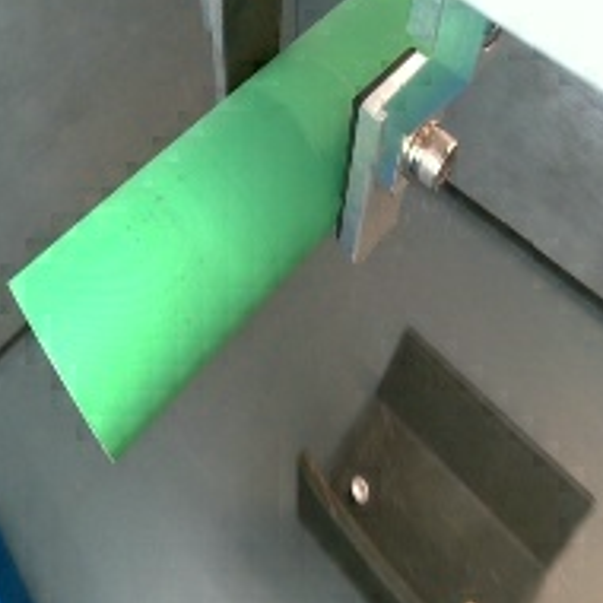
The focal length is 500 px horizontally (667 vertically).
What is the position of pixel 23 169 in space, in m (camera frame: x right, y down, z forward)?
(-0.198, -0.070, 0.339)

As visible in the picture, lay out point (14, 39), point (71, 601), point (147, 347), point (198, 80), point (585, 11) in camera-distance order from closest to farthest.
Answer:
point (585, 11) < point (147, 347) < point (71, 601) < point (14, 39) < point (198, 80)

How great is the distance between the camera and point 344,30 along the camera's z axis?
0.492 feet

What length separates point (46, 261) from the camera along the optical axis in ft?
0.370

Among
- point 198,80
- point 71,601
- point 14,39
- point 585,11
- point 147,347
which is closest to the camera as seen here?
point 585,11

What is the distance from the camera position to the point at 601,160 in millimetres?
354

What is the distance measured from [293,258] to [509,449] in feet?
0.681

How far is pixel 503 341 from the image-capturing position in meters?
0.355

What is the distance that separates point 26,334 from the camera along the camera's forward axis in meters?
0.352

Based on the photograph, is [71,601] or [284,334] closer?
[71,601]

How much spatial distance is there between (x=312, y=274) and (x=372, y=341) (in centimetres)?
6.0

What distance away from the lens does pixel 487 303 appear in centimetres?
36.7

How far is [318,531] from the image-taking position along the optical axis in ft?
0.939

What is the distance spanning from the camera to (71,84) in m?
0.352

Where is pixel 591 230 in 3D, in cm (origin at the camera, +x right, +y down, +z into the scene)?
(20.4, -3.8, 35.9)

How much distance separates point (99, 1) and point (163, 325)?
1.056 ft

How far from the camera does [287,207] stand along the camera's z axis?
0.429 feet

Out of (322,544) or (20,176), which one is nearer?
(322,544)

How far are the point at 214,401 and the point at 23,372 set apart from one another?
0.138 m

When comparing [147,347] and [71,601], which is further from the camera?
[71,601]

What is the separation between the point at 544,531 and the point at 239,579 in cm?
17.1

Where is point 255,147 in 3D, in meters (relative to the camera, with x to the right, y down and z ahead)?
(-0.012, -0.030, 0.129)

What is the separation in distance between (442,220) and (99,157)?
0.270m
